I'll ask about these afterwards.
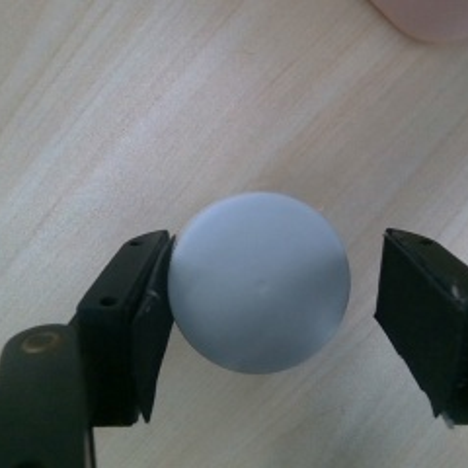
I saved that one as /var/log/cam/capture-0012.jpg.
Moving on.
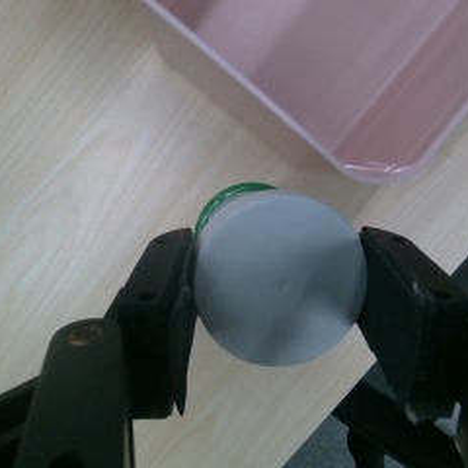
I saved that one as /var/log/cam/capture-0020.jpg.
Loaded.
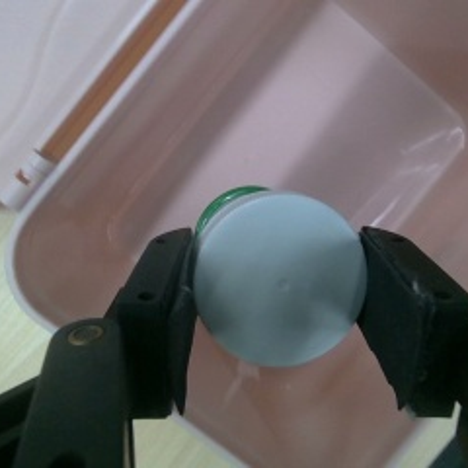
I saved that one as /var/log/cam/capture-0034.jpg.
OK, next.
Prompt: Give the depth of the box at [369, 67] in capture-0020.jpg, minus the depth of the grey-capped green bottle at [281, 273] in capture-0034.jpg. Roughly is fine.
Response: 0.19 metres

